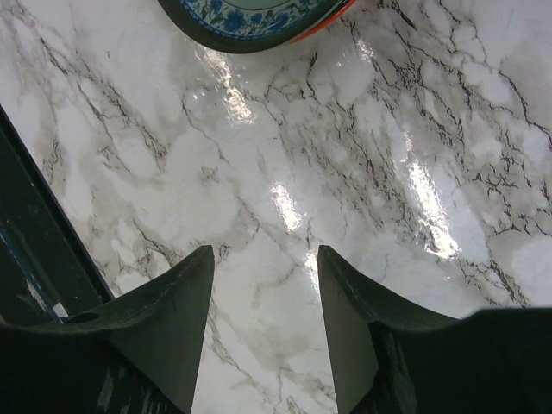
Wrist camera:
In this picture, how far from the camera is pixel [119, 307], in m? 0.084 metres
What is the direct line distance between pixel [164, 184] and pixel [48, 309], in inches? 7.5 inches
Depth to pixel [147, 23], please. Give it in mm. 230 millimetres
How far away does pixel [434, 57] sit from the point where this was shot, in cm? 20.0 centimetres
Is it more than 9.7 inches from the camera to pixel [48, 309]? yes
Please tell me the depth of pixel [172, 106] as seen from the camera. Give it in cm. 24.3 centimetres
